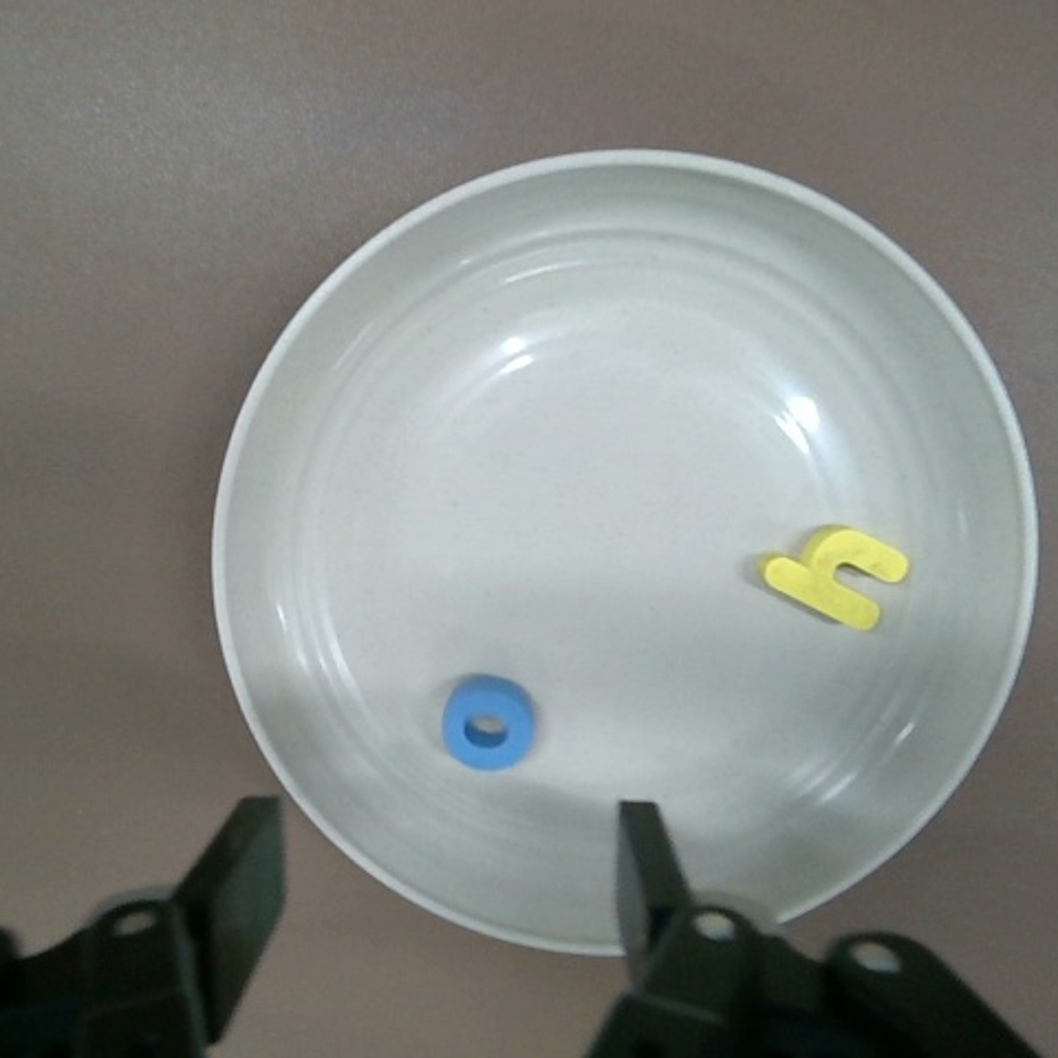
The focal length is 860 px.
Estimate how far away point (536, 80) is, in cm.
21.3
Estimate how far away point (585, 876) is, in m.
0.23
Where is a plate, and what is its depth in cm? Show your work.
Position in the image: (609, 380)
Opposite edges: (218, 625), (1027, 469)
Size in pixels = sqrt((1027 - 218)^2 + (625 - 469)^2) = 824 px
True size ≈ 19.9 cm
Distance = focal length * true size / size in pixels = 860 * 19.9 / 824 = 20.8 cm
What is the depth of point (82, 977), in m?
0.11
